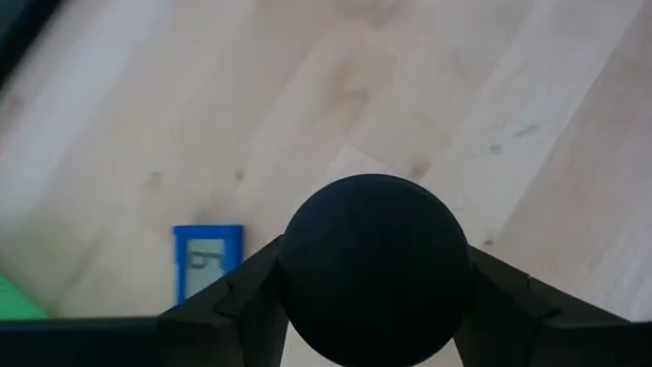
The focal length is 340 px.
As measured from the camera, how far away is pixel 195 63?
0.200 metres

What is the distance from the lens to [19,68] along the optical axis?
21.4cm

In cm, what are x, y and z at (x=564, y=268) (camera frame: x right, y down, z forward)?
(11.5, 4.1, 16.2)

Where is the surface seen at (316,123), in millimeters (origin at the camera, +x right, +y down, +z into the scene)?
(-5, -32, 186)

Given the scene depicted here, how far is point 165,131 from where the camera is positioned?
0.197 m

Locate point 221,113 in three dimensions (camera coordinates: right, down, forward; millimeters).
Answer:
(-59, -40, 194)

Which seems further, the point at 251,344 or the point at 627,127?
the point at 627,127

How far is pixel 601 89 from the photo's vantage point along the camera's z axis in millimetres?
170

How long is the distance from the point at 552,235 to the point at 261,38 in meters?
0.186

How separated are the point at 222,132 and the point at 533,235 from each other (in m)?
0.171

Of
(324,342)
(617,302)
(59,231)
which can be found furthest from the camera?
(59,231)

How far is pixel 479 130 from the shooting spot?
0.574ft

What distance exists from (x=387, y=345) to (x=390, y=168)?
114mm

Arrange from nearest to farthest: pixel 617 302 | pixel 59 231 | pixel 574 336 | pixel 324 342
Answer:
pixel 574 336 → pixel 324 342 → pixel 617 302 → pixel 59 231

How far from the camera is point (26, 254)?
0.650ft

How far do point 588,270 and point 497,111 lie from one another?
89mm

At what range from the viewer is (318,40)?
7.57 inches

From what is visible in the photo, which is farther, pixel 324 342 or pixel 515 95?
pixel 515 95

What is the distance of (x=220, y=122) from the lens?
19.3 cm

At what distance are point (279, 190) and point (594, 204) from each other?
0.158 metres

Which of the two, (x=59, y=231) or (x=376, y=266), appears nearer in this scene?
(x=376, y=266)

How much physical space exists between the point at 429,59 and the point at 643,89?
0.106 metres

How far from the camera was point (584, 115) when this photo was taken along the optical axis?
6.67 inches
